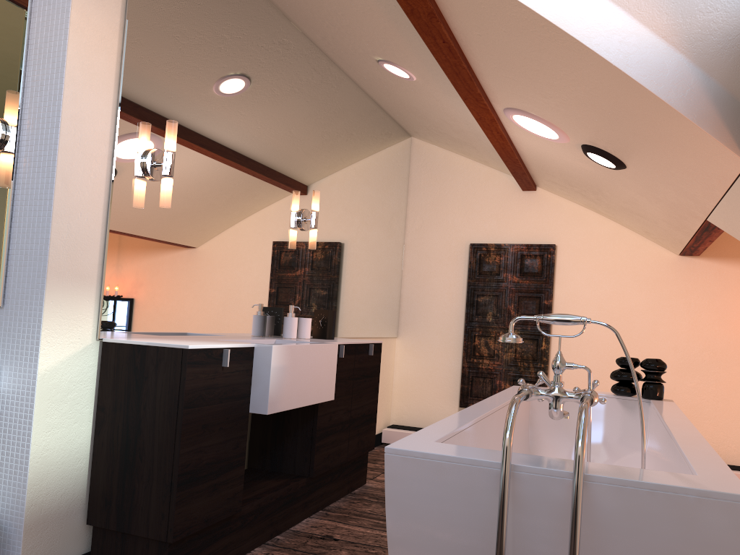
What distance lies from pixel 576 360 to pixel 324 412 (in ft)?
7.75

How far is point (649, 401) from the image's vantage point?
322 centimetres

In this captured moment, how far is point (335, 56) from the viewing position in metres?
3.74

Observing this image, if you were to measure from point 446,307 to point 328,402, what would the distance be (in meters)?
2.15

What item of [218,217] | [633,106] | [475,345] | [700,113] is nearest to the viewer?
[700,113]

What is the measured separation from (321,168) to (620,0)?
209 centimetres

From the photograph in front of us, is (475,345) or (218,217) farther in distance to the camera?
(475,345)

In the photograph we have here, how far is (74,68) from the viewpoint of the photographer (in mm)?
2101

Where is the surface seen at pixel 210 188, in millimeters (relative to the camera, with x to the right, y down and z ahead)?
(-691, -495, 2777)

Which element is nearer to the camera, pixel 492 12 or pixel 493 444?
pixel 492 12

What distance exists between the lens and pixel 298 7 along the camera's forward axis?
312cm

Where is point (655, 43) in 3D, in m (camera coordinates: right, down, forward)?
(0.90, -0.82, 2.03)

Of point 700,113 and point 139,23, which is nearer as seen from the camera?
point 700,113

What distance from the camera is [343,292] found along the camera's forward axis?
4.16 meters

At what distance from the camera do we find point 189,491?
7.12ft

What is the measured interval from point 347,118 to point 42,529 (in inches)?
116

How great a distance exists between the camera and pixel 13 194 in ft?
6.87

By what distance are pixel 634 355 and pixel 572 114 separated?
245cm

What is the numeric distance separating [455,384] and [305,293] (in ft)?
6.16

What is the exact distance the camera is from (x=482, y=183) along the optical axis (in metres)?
5.07

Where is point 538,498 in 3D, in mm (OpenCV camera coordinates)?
(388, 452, 1478)

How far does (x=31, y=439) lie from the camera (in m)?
2.01

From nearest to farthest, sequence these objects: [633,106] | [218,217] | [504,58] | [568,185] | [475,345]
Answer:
[633,106]
[504,58]
[218,217]
[568,185]
[475,345]
